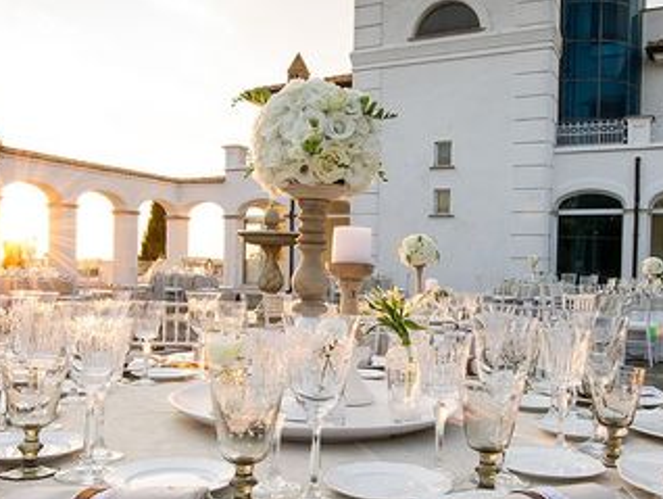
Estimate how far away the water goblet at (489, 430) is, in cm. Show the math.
Opposite edges: (495, 372), (490, 488)
True size ~ 21.2 cm
Apparent size = sqrt((495 - 490)**2 + (488 - 372)**2) = 116 px
Focal length ~ 680 px
Depth = focal length * true size / apparent size = 680 * 21.2 / 116 = 124.3 cm
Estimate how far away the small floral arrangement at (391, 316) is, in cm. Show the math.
Opposite edges: (366, 296), (413, 342)
True size ~ 17.1 cm
Apparent size = sqrt((413 - 366)**2 + (342 - 296)**2) = 66 px
Depth = focal length * true size / apparent size = 680 * 17.1 / 66 = 176.2 cm
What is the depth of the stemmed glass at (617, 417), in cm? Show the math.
Opposite edges: (631, 365), (606, 466)
True size ~ 22.5 cm
Apparent size = sqrt((631 - 606)**2 + (466 - 365)**2) = 104 px
Depth = focal length * true size / apparent size = 680 * 22.5 / 104 = 147.1 cm
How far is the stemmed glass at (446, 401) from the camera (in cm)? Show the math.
Opposite edges: (459, 328), (437, 468)
True size ~ 28.1 cm
Apparent size = sqrt((459 - 437)**2 + (468 - 328)**2) = 142 px
Depth = focal length * true size / apparent size = 680 * 28.1 / 142 = 134.6 cm
